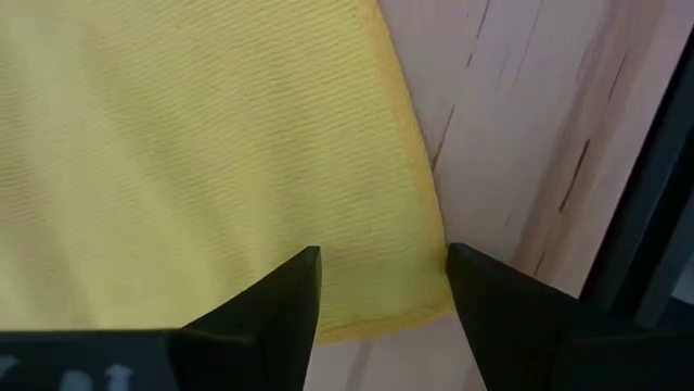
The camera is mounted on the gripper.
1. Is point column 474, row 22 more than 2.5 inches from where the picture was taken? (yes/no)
yes
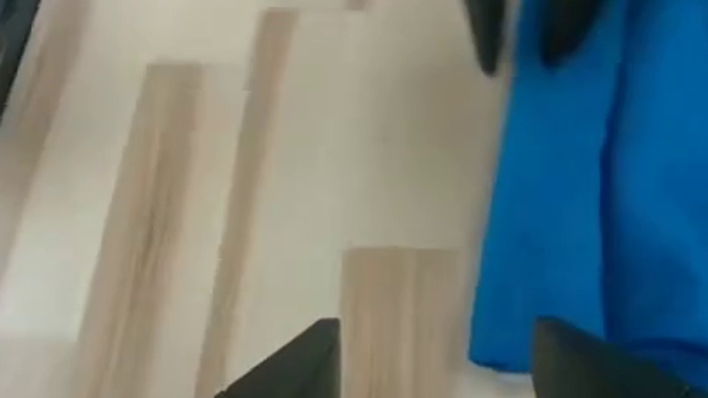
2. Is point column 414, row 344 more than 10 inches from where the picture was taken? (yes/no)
no
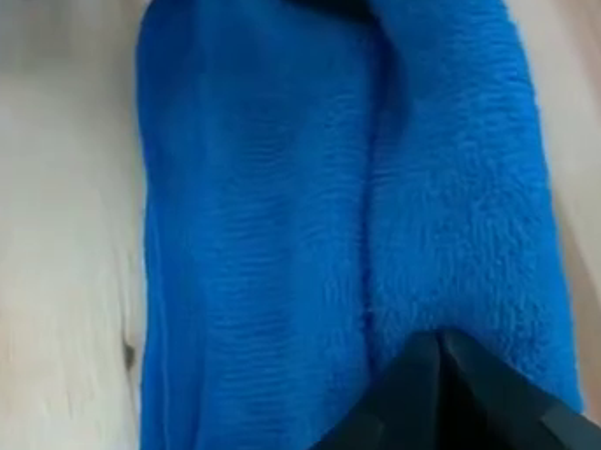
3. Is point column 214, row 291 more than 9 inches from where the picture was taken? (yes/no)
no
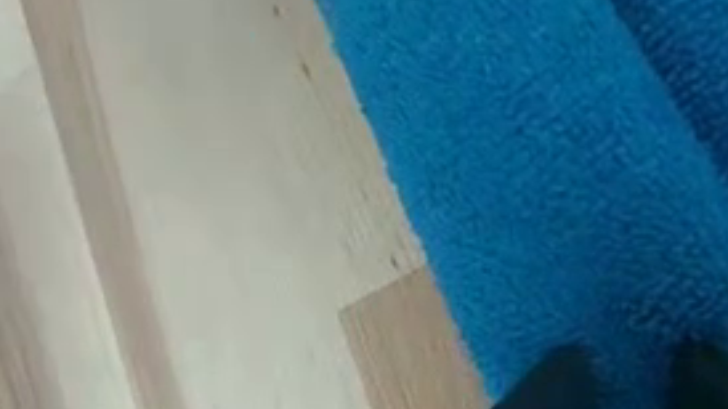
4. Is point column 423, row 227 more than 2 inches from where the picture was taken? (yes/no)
yes
